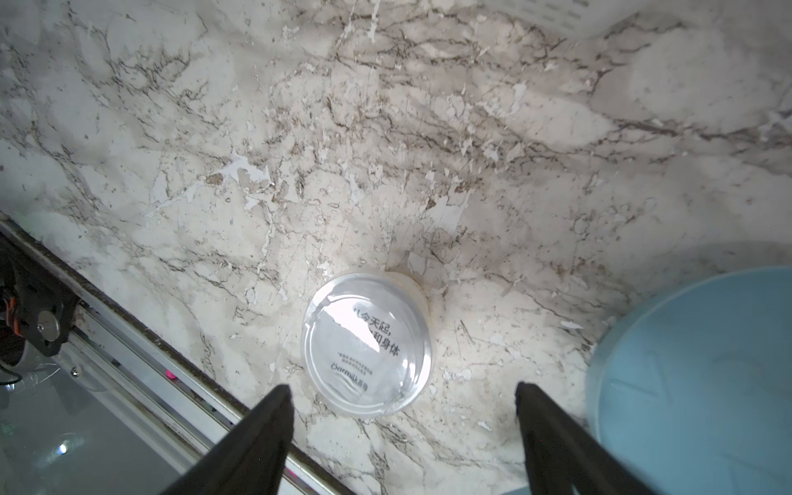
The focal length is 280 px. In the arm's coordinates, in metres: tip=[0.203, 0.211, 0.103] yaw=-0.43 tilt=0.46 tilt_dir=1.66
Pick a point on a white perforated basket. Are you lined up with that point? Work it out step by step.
White perforated basket: at (578, 19)
Spot straight below the gripper: (419, 352)
Error right in the picture ~ 0.079 m
Error up in the picture ~ 0.164 m
Picture right, in the arm's axes = (cos(yaw), sin(yaw)) = (cos(-0.43), sin(-0.43)) = (0.909, -0.417)
Picture up, in the arm's axes = (-sin(yaw), cos(yaw)) = (0.417, 0.909)
Move = error right * picture right + error up * picture up = 0.079 * (0.909, -0.417) + 0.164 * (0.417, 0.909) = (0.140, 0.116) m
Target = tip + move = (0.203, 0.211) + (0.140, 0.116) = (0.343, 0.327) m
Length of the move = sqrt(0.140**2 + 0.116**2) = 0.182 m
Lined up (within 0.02 m)? 0.182 >= 0.02, so no
